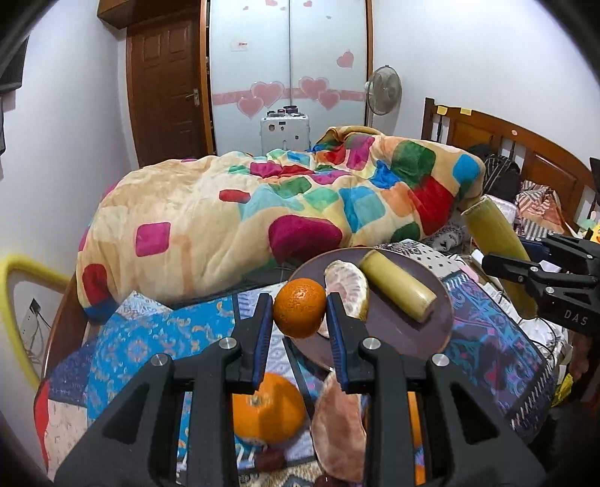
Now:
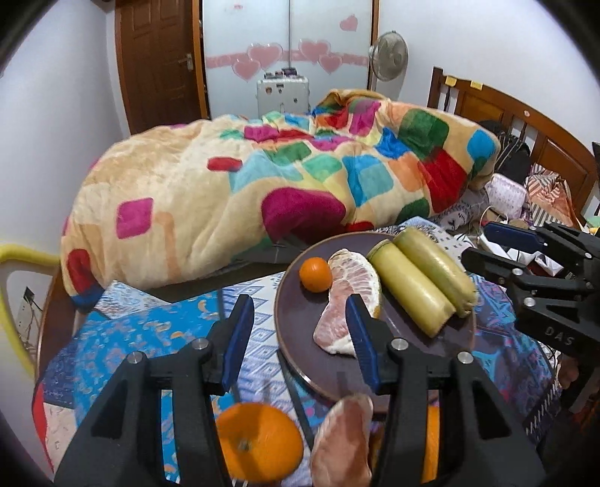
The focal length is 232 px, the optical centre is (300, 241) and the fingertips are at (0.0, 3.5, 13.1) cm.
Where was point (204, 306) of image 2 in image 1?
[221, 306]
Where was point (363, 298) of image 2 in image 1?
[353, 293]
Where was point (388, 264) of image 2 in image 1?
[376, 268]
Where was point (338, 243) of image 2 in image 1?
[333, 256]
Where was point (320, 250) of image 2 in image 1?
[319, 262]
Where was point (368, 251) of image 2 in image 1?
[358, 260]
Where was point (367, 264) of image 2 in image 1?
[356, 270]
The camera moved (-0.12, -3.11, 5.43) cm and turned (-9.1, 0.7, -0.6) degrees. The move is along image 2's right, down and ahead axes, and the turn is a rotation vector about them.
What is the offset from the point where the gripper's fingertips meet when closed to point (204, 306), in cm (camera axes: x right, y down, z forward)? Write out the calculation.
Match in image 1: (221, 306)
Lens distortion: small
Corrected for the turn = (221, 306) rotated by (9.1, -0.7, 0.6) degrees = (220, 267)
Shift in y = 267 - 306 = -39 px
Pixels from centre = 267 - 241 = 26 px
Depth = (focal length * move down - pixels from centre * move ahead) / shift = (232 * (-3.11) - 26 * 5.43) / (-39) = (-721.52 - 141.18) / (-39) = -862.7 / (-39) = 22.1 cm
Right of the camera: about -10.1 cm
Down from the camera: about 6.8 cm
From the fingertips = (right, down, depth) - fingertips = (-10.1, 6.8, 22.1) - (0.0, 3.5, 13.1) = (-10.1, 3.3, 9.0) cm
Is that point where the fingertips would close? no
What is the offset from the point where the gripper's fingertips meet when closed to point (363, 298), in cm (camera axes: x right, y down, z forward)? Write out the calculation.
Match in image 1: (353, 293)
Lens distortion: small
Corrected for the turn = (353, 293) rotated by (9.1, -0.7, 0.6) degrees = (349, 256)
Shift in y = 256 - 298 = -42 px
Pixels from centre = 256 - 241 = 15 px
Depth = (focal length * move down - pixels from centre * move ahead) / shift = (232 * (-3.11) - 15 * 5.43) / (-42) = (-721.52 - 81.45) / (-42) = -802.97 / (-42) = 19.1 cm
Right of the camera: about 5.4 cm
Down from the camera: about 4.9 cm
From the fingertips = (right, down, depth) - fingertips = (5.4, 4.9, 19.1) - (0.0, 3.5, 13.1) = (5.4, 1.4, 6.0) cm
Is that point where the fingertips would close? no
